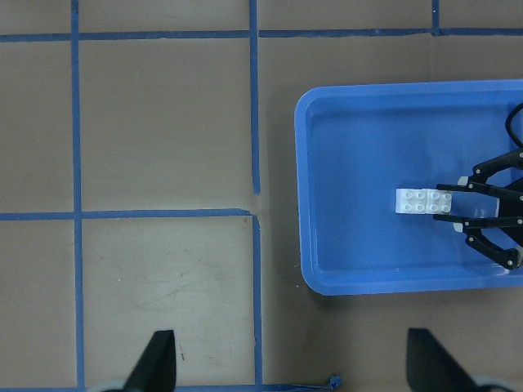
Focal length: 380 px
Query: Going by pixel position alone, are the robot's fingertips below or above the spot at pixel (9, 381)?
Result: above
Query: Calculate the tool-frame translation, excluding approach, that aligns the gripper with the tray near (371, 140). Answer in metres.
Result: 0.130 m right; 0.094 m up
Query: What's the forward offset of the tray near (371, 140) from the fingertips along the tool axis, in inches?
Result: approx. 14.4 in
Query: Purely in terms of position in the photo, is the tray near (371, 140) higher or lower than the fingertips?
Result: higher
